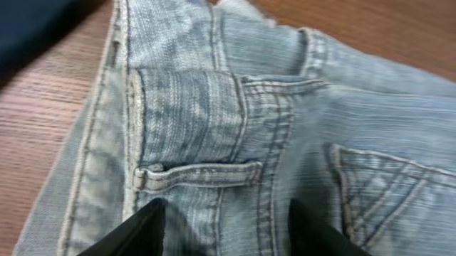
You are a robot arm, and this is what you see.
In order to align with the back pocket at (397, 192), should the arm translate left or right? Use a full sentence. With the gripper as reference, the back pocket at (397, 192) sits to the right.
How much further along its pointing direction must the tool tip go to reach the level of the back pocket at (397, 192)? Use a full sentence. Along the gripper's pointing direction, the back pocket at (397, 192) lies ahead of the fingertips by 0.045 m.
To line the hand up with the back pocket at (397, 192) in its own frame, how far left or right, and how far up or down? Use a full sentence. In gripper coordinates, pointing the fingers straight at the back pocket at (397, 192) calls for a shift of 0.111 m to the right and 0.030 m down.
